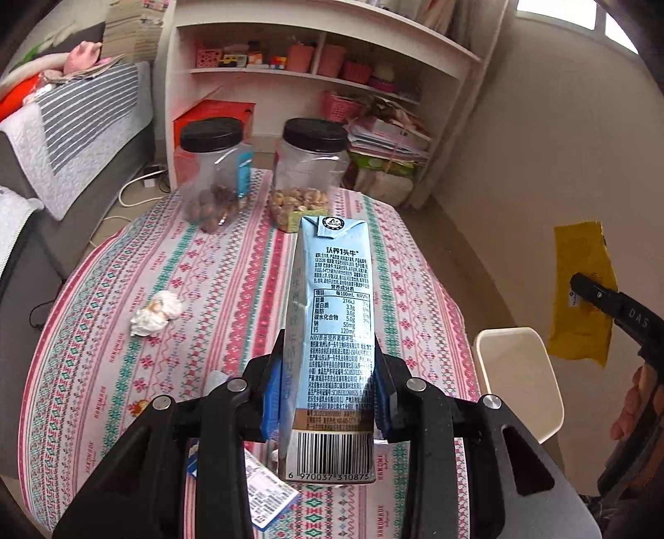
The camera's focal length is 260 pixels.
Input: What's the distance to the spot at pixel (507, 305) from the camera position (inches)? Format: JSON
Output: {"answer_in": 26.8}
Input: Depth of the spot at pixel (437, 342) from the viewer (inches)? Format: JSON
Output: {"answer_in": 12.8}
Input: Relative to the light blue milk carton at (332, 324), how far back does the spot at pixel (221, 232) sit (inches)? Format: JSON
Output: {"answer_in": 10.7}
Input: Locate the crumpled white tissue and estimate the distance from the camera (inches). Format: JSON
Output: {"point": [156, 311], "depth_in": 8.9}
